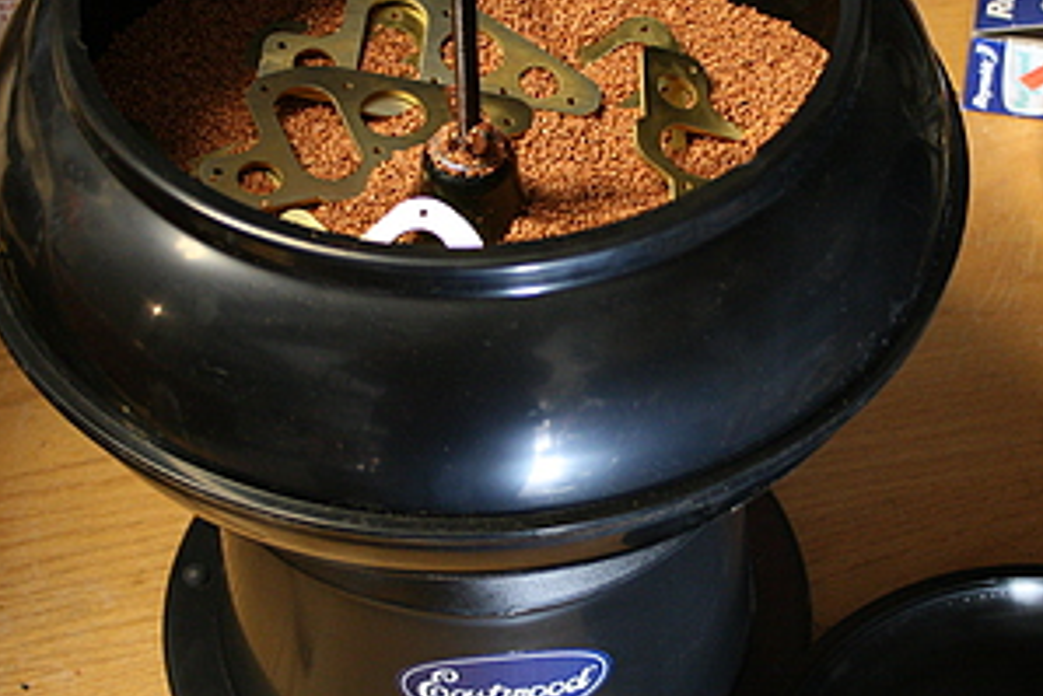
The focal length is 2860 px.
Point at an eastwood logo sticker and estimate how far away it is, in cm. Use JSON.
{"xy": [505, 687], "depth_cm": 91.2}
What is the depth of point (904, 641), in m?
1.013
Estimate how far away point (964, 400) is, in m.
1.115
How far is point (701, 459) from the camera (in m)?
0.797
